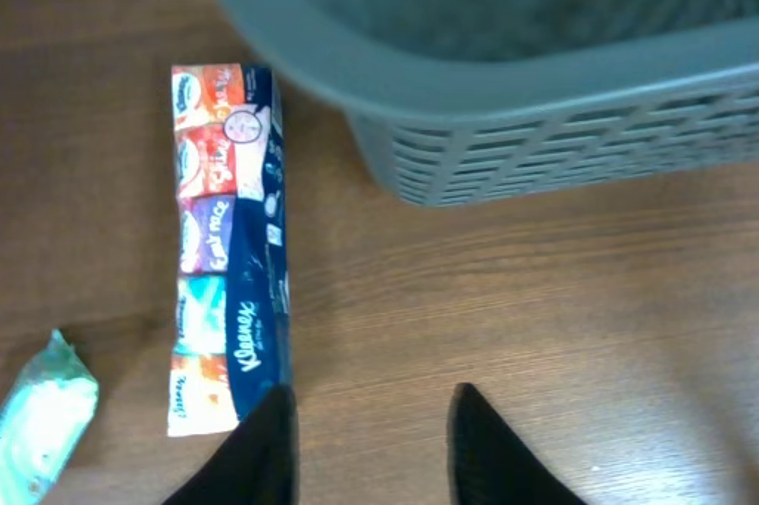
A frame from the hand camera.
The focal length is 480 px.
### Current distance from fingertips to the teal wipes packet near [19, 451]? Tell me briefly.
Roughly 358 mm.

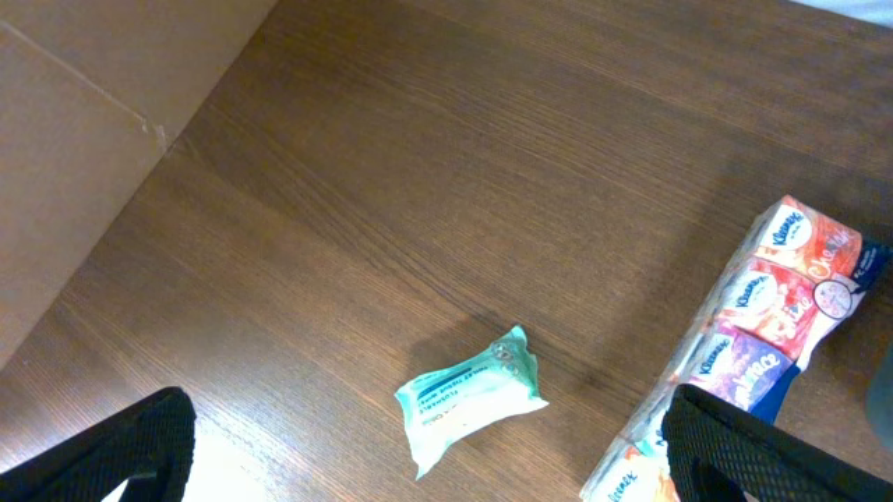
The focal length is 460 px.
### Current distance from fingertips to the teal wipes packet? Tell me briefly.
Roughly 261 mm.

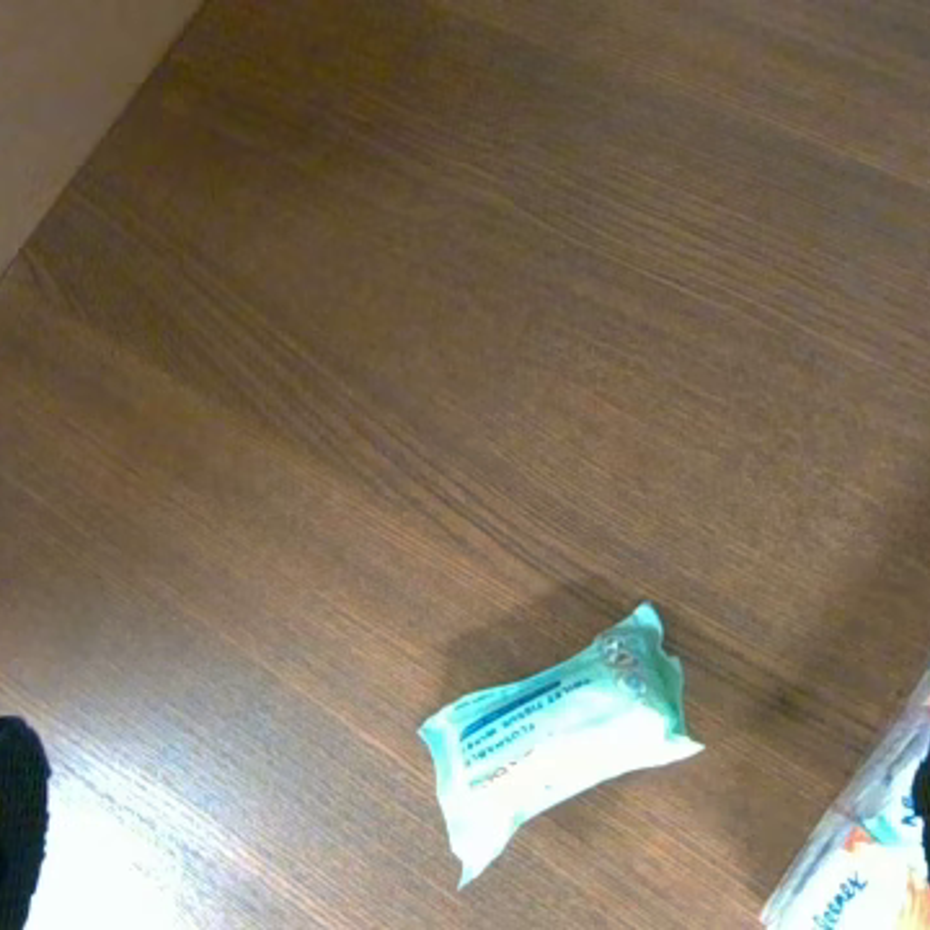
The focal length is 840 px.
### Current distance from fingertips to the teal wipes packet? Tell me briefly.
Roughly 261 mm.

